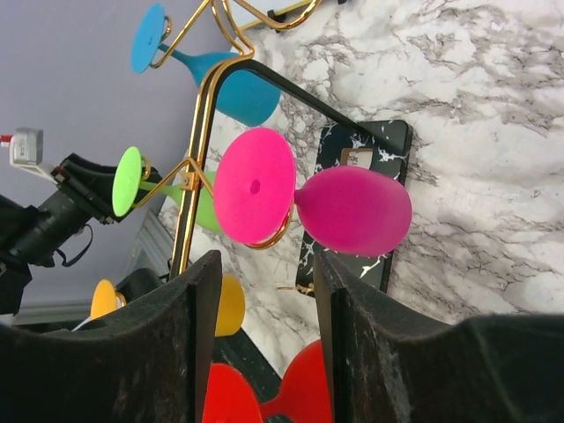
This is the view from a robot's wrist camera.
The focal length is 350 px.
Input: is the camera less than 5 centimetres away from the spot at (x=174, y=286)
Output: No
Input: Please tell me whether the spot at (x=161, y=258) or the spot at (x=200, y=187) is farther from the camera.
Output: The spot at (x=161, y=258)
Input: What's the distance to the spot at (x=353, y=85) from the camera position? Round it. Don't use digits.
Output: Fifty-three centimetres
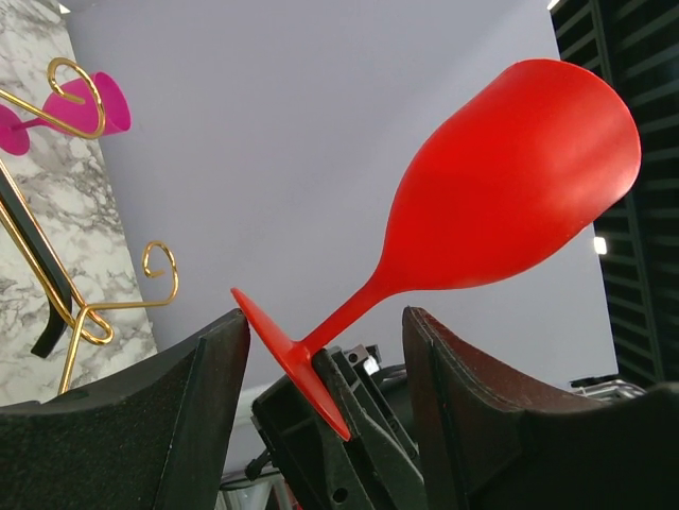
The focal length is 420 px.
Input: is the camera less than 200 centimetres away from the spot at (x=181, y=221)
Output: Yes
Input: Please tell me whether the spot at (x=272, y=412) or the spot at (x=421, y=252) is farther from the camera.
Output: The spot at (x=272, y=412)
Input: What's the distance to the spot at (x=286, y=408) from the camera position? Round it. Don't use digits.
Output: Twenty-two centimetres
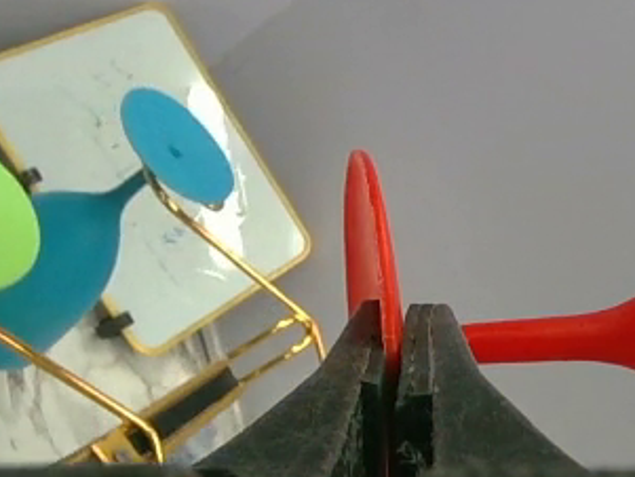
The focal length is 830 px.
Input: is the camera less than 160 centimetres away from the spot at (x=549, y=26)
Output: Yes
Input: Please tell me whether the spot at (x=418, y=429) or the spot at (x=340, y=226) is farther from the camera.
Output: The spot at (x=340, y=226)
Input: What's the distance to the spot at (x=492, y=117) from the camera position? Round it. Don't use digits.
Output: Seventy-seven centimetres
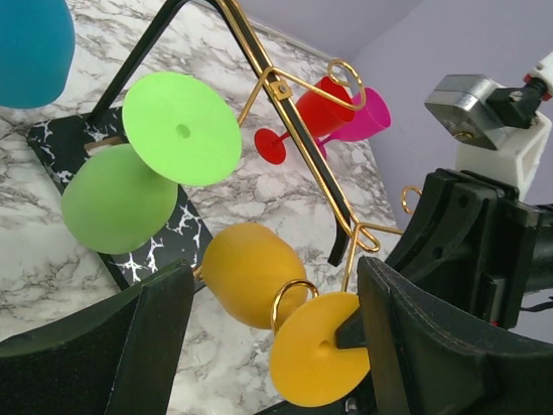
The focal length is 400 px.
Input: is the camera less than 4 centimetres away from the spot at (x=121, y=403)
Output: No
Input: Please tell me whether the spot at (x=455, y=252) or the spot at (x=308, y=51) is farther from the camera.
Output: The spot at (x=308, y=51)
Input: What's the distance to the spot at (x=395, y=360) from the camera position? Round it. Don't use digits.
Output: Ten centimetres
